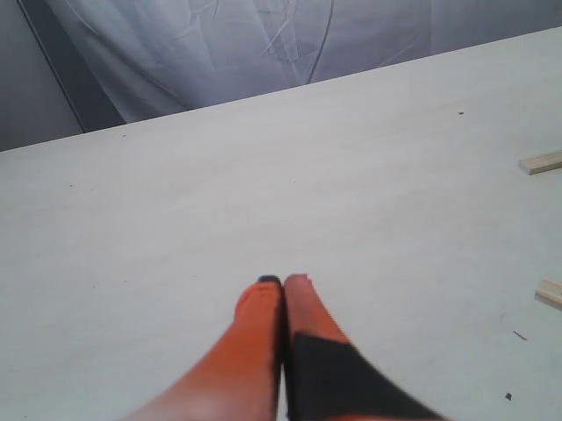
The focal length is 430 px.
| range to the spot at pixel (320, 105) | 60.4 centimetres |
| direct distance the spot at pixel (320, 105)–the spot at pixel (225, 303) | 34.9 centimetres |
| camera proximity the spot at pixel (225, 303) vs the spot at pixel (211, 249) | The spot at pixel (225, 303) |
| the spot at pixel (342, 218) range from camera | 40.0 centimetres |
